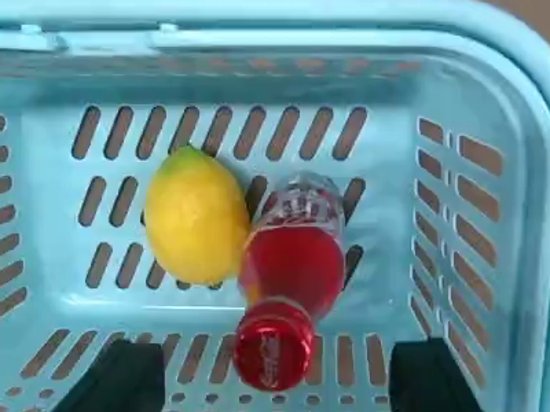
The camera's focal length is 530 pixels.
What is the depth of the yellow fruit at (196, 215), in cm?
32.4
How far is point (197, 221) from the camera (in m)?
0.307
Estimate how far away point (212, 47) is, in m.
0.172
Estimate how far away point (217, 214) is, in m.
0.311
